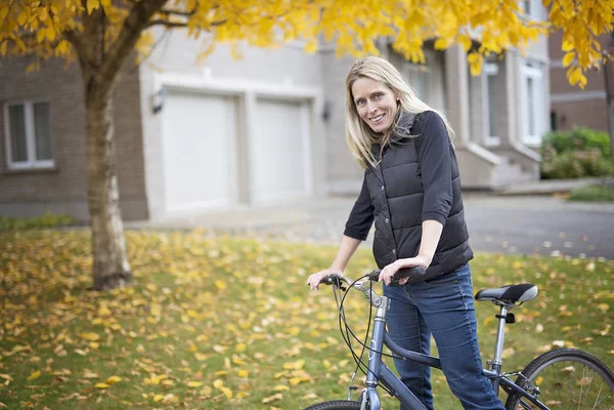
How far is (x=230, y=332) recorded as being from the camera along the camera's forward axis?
21.1ft

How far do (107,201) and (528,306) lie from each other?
4.43 meters

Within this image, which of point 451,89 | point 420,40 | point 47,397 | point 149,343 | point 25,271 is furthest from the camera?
point 451,89

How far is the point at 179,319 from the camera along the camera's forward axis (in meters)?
6.79

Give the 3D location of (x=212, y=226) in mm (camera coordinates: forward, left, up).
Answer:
(12953, 1736, -385)

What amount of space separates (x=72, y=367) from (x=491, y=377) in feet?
11.7

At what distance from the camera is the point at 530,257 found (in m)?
8.55

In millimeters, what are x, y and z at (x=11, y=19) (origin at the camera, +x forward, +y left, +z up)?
(5039, 2106, 1318)

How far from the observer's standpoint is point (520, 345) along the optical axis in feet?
18.5

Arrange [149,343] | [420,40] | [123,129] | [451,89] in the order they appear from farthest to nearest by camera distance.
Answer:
[451,89], [123,129], [420,40], [149,343]

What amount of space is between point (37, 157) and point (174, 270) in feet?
28.2

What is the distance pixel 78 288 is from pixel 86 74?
7.67 ft

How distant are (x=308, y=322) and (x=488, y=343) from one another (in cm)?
172

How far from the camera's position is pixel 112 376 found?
17.3 ft

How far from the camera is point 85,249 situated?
10016 millimetres

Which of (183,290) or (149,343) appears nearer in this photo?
(149,343)

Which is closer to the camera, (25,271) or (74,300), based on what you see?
(74,300)

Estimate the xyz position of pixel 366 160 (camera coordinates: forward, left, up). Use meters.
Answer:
(3.10, -0.26, 0.20)

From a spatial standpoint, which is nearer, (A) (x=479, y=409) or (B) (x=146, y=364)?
(A) (x=479, y=409)

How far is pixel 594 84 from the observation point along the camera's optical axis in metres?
31.4

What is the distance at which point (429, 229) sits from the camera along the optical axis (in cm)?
277

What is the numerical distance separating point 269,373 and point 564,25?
3314 mm

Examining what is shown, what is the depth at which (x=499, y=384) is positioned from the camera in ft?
10.4
